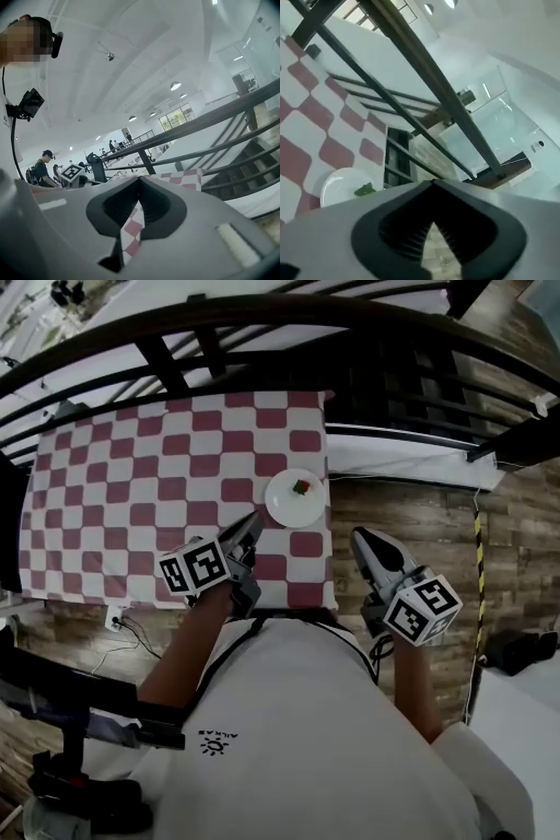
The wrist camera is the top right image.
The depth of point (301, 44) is 15 inches.
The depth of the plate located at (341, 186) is 12 inches.
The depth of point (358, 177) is 13 inches.
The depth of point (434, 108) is 100 inches.
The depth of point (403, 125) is 101 inches.
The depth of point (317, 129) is 12 inches.
